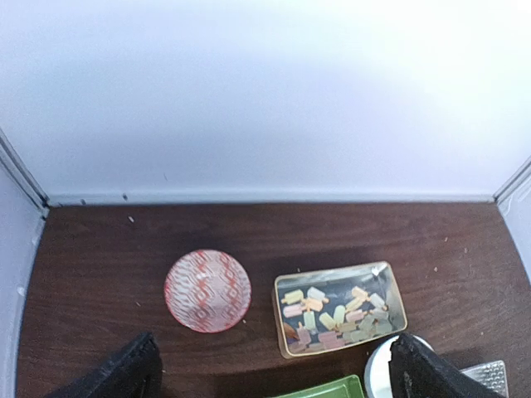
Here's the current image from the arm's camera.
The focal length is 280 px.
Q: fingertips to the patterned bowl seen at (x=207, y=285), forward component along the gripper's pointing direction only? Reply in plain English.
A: I'd say 257 millimeters.
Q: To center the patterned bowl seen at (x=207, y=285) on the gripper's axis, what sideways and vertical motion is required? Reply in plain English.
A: Move 102 millimeters to the left and 189 millimeters down.
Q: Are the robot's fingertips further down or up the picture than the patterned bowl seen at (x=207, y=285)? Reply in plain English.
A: The robot's fingertips are further down in the picture.
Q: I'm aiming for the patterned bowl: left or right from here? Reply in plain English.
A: The patterned bowl? left.
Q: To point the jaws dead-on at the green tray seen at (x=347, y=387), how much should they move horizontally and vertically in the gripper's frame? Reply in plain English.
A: Aligning the claw with the green tray seen at (x=347, y=387) in the gripper frame takes 107 millimeters to the right and 294 millimeters down.
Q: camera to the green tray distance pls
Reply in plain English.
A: Depth: 341 millimeters.
